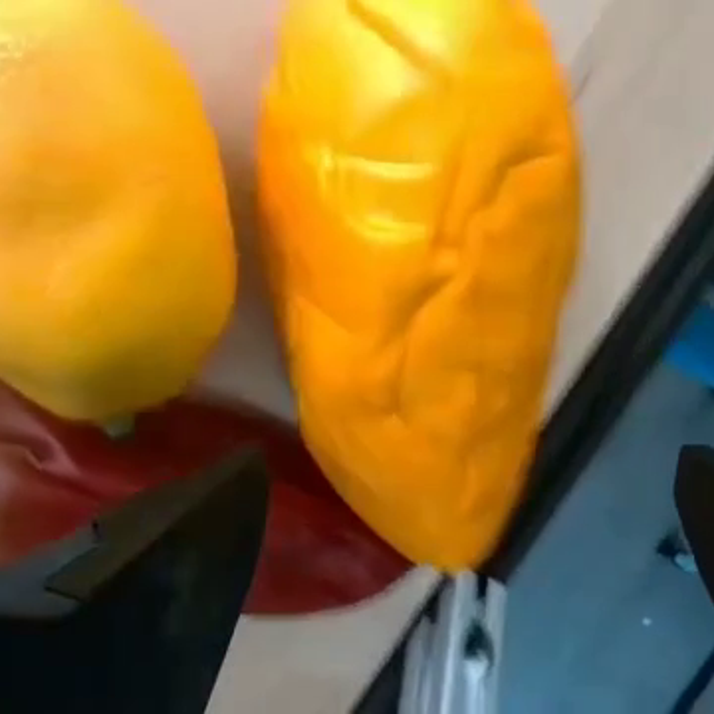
Q1. Horizontally in the image, which side of the orange-yellow lemon-shaped fruit at 48,169 is the gripper on?
A1. right

Q2. Which vertical image direction gets the gripper out of the way of the orange-yellow lemon-shaped fruit at 48,169?
A2. down

